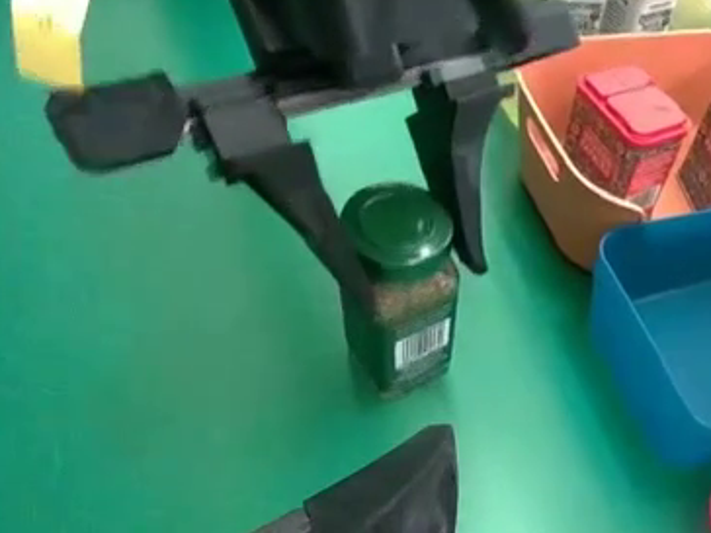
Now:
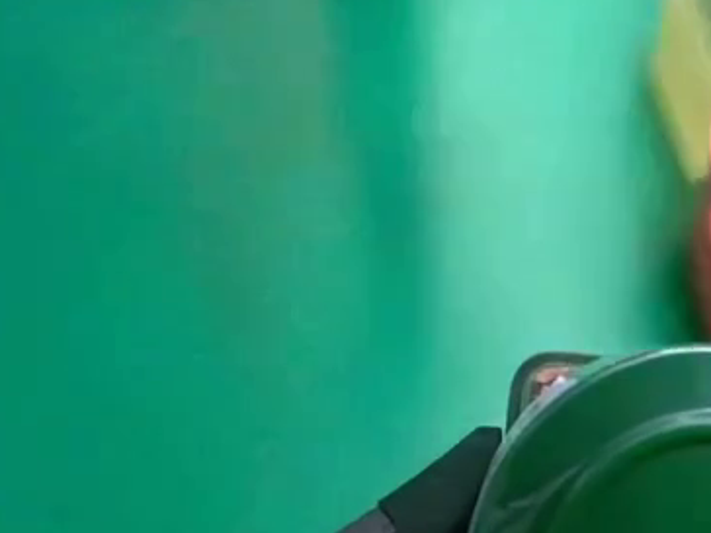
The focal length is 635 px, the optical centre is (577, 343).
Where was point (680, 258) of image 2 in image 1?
[521, 190]
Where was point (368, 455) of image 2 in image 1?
[297, 350]
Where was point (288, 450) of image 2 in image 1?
[230, 356]
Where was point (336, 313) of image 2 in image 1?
[248, 256]
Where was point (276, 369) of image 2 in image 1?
[207, 303]
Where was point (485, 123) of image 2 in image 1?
[341, 108]
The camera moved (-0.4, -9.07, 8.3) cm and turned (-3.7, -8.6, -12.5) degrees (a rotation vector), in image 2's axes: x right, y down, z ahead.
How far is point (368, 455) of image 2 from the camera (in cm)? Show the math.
Match in image 1: (297, 350)
Lens distortion: small
Corrected for the turn = (297, 350) rotated by (3.7, 8.6, 12.5) degrees = (412, 262)
Parallax in y = 262 - 455 = -193 px
Pixels from centre = 262 - 343 = -81 px
Depth = (focal length * move down - pixels from centre * move ahead) / parallax = (635 * (-9.07) - (-81) * 8.3) / (-193) = (-5759.45 - (-672.3)) / (-193) = -5087.15 / (-193) = 26.4 cm
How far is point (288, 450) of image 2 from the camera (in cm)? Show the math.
Match in image 1: (230, 356)
Lens distortion: small
Corrected for the turn = (230, 356) rotated by (3.7, 8.6, 12.5) degrees = (353, 255)
Parallax in y = 255 - 450 = -195 px
Pixels from centre = 255 - 343 = -88 px
Depth = (focal length * move down - pixels from centre * move ahead) / parallax = (635 * (-9.07) - (-88) * 8.3) / (-195) = (-5759.45 - (-730.4)) / (-195) = -5029.05 / (-195) = 25.8 cm
